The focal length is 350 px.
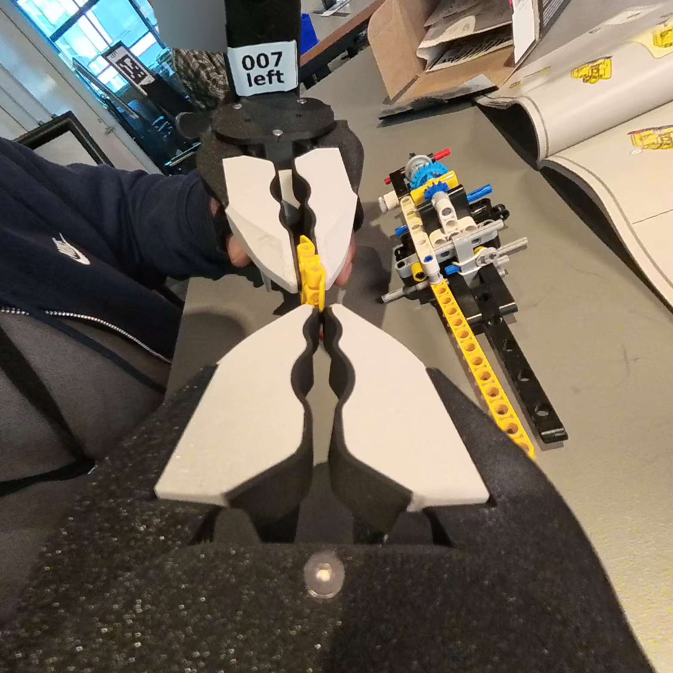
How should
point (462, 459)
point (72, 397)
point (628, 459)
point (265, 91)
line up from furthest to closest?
1. point (72, 397)
2. point (265, 91)
3. point (628, 459)
4. point (462, 459)

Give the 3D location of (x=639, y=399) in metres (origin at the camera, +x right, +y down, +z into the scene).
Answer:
(0.116, 0.024, 0.138)

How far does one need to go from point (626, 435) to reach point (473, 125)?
28.7cm

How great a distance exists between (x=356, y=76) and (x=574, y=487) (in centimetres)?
65.7

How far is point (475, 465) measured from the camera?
0.072 m

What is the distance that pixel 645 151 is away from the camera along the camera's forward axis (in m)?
0.178

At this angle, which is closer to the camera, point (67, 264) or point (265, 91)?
point (265, 91)

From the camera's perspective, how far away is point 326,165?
184 mm

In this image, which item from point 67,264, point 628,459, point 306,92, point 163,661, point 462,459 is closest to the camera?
point 163,661

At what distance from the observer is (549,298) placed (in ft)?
0.591

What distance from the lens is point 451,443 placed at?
76mm

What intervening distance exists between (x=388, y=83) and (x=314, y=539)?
473 mm

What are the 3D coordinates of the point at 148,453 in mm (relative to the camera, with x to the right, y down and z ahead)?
(-38, 24, 70)

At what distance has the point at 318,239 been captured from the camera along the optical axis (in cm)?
15.3

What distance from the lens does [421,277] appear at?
0.644ft

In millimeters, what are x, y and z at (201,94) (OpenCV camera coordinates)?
(-687, -1230, 1709)

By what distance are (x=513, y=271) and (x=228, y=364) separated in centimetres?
17.3

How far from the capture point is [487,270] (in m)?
0.189

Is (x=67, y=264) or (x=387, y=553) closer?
(x=387, y=553)

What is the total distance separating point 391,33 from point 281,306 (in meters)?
0.353

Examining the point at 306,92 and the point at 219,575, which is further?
the point at 306,92

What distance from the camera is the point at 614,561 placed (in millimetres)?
116

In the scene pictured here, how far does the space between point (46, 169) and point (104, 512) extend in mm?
395
